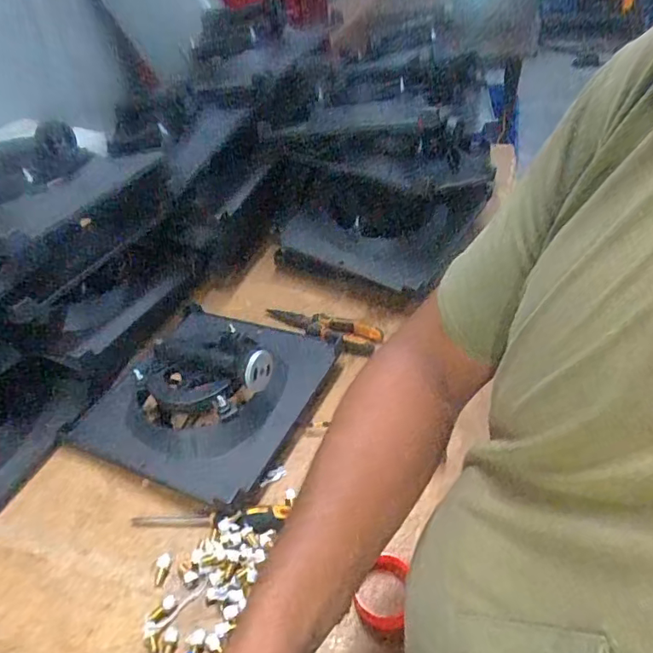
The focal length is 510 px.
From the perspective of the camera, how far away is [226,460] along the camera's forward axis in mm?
639

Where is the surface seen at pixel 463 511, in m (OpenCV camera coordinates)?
(0.085, 0.116, 0.320)

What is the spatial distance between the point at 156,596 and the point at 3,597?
170mm

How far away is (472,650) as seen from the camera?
27.3cm

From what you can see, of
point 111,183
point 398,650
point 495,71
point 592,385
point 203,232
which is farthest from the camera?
point 495,71

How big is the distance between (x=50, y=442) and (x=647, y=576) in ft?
2.359

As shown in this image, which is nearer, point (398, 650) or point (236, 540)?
point (398, 650)

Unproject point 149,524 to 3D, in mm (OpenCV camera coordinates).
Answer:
(-211, 236, 611)

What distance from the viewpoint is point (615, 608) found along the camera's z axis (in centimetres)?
20.1

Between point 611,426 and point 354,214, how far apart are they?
731 mm

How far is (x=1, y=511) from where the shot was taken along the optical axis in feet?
2.140

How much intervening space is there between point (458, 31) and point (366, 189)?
0.349m

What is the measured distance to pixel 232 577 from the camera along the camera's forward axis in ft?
1.788

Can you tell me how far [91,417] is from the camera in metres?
0.724

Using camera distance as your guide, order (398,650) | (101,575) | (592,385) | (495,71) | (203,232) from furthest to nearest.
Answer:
(495,71) > (203,232) > (101,575) > (398,650) > (592,385)

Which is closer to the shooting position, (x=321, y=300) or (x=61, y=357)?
(x=61, y=357)

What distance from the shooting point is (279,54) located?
90.4 centimetres

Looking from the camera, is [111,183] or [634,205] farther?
[111,183]

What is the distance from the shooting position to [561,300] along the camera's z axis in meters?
0.239

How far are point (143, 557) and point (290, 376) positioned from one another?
281mm

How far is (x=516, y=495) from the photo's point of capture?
0.904 ft

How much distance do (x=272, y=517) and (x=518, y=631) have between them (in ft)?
1.254

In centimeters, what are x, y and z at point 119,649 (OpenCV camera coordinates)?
(-20.9, 32.7, 51.9)
